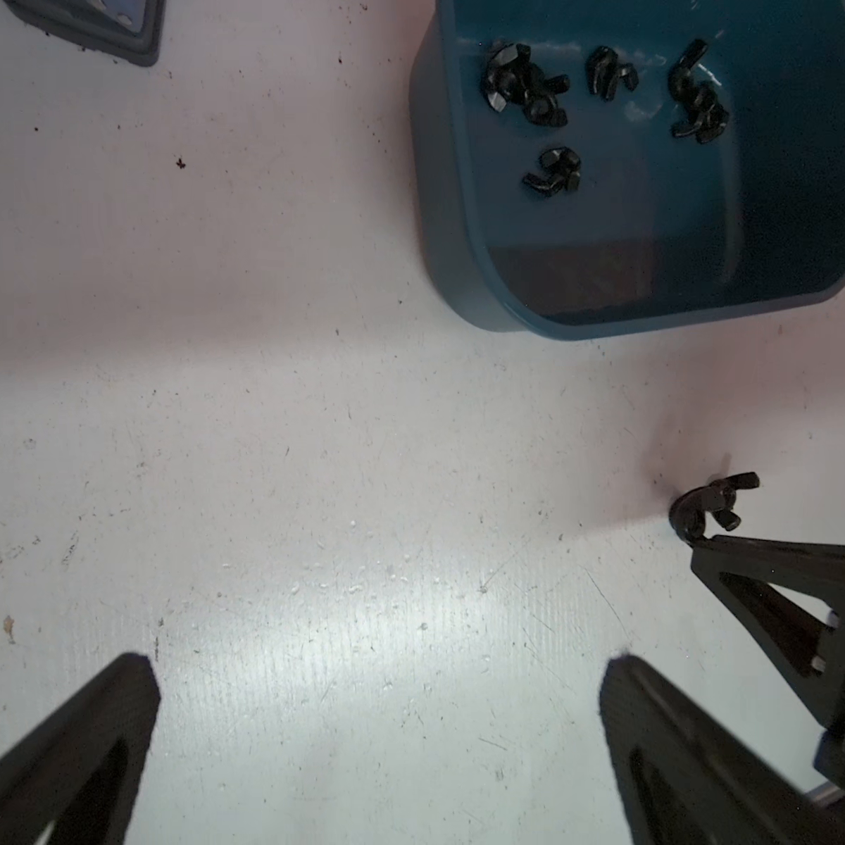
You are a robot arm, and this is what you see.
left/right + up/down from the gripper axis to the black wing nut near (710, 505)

right: 0.211 m / down: 0.093 m

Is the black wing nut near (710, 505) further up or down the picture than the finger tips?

up

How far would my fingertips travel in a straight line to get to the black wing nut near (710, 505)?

0.292 m

